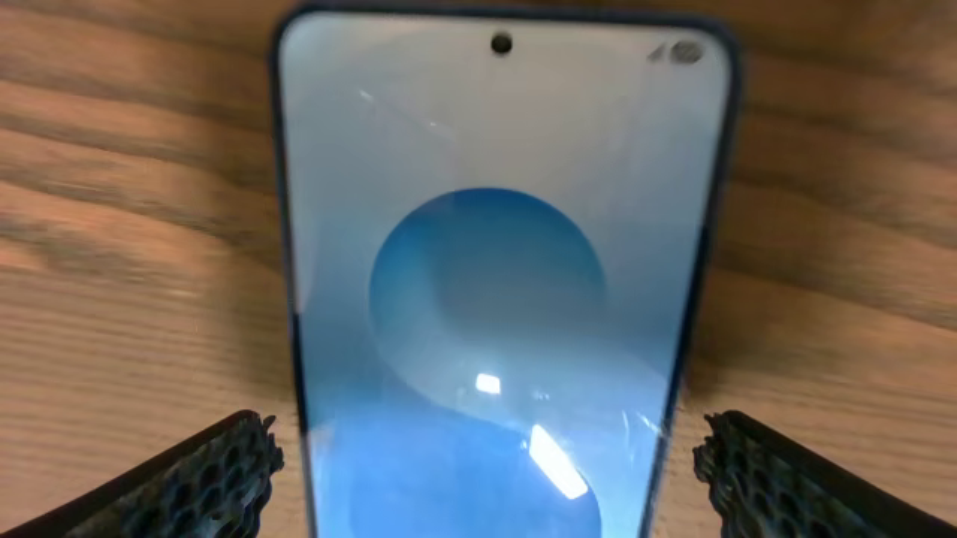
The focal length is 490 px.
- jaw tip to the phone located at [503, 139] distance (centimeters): 6
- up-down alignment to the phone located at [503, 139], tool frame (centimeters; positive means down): -6
